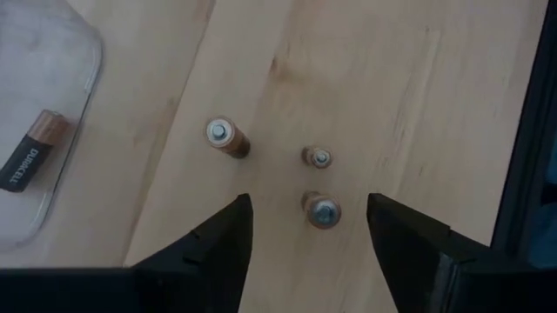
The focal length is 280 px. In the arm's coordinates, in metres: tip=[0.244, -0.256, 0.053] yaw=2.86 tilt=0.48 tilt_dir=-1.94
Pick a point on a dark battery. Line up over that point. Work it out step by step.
Dark battery: at (31, 152)
Going straight down, the gripper lands at: (304, 207)
Error right in the picture ≈ -0.147 m
Error up in the picture ≈ 0.028 m
Picture right, in the arm's axes = (cos(yaw), sin(yaw)) = (cos(2.86), sin(2.86)) = (-0.961, 0.278)
Picture up, in the arm's axes = (-sin(yaw), cos(yaw)) = (-0.278, -0.961)
Move = error right · picture right + error up · picture up = -0.147 · (-0.961, 0.278) + 0.028 · (-0.278, -0.961) = (0.133, -0.068) m
Goal = tip + move = (0.244, -0.256) + (0.133, -0.068) = (0.377, -0.324) m
Length of the move = √(0.133² + (-0.068)²) = 0.149 m
Lined up before the move (within 0.02 m)? 0.149 ≥ 0.02, so no
